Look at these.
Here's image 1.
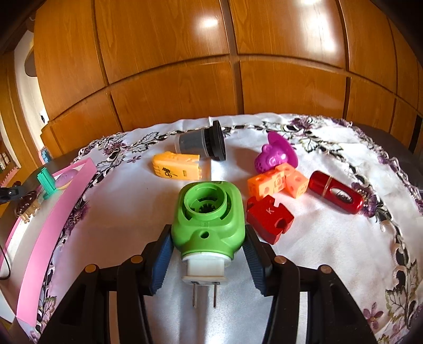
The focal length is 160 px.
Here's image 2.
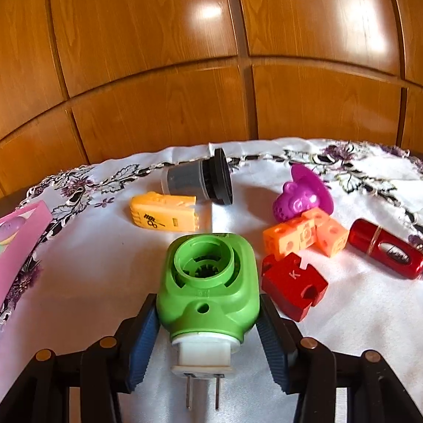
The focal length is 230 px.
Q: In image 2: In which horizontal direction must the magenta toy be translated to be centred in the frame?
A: left
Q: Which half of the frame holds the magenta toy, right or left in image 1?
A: right
